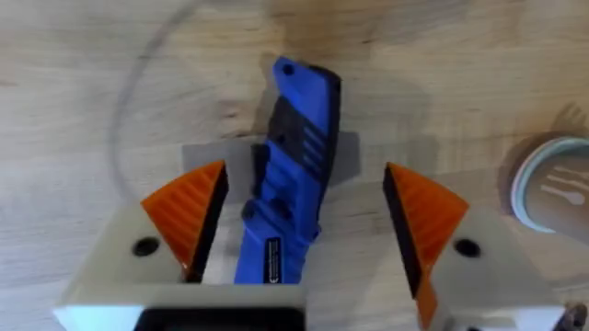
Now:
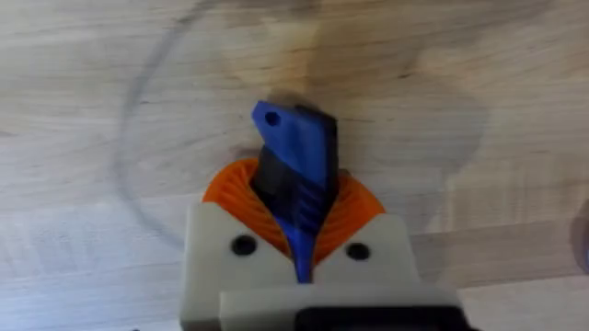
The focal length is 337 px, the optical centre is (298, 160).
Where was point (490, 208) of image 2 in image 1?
[435, 157]
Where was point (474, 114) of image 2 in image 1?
[422, 76]
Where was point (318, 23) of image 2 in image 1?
out of view
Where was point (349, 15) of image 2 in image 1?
out of view
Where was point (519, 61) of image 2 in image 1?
[457, 33]
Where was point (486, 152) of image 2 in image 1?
[432, 109]
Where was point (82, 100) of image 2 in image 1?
[81, 53]
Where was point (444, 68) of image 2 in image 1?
[398, 36]
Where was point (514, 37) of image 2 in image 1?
[453, 13]
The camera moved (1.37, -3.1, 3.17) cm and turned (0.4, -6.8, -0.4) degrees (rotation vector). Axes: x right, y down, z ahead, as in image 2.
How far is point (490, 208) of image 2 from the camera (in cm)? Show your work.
In image 1: (435, 157)
Lens distortion: small
Corrected for the turn = (435, 157) rotated by (-0.4, 6.8, 0.4) degrees = (484, 160)
Shift in y = 160 - 208 = -48 px
Pixels from centre = 160 - 160 = 0 px
Depth = (focal length * move down - pixels from centre * move ahead) / shift = (337 * (-3.1) - 0 * 3.17) / (-48) = (-1044.7 - 0) / (-48) = -1044.7 / (-48) = 21.8 cm
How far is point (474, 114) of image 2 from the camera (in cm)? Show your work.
In image 1: (422, 76)
Lens distortion: small
Corrected for the turn = (422, 76) rotated by (-0.4, 6.8, 0.4) degrees = (470, 75)
Shift in y = 75 - 114 = -39 px
Pixels from centre = 75 - 160 = -85 px
Depth = (focal length * move down - pixels from centre * move ahead) / shift = (337 * (-3.1) - (-85) * 3.17) / (-39) = (-1044.7 - (-269.45)) / (-39) = -775.25 / (-39) = 19.9 cm
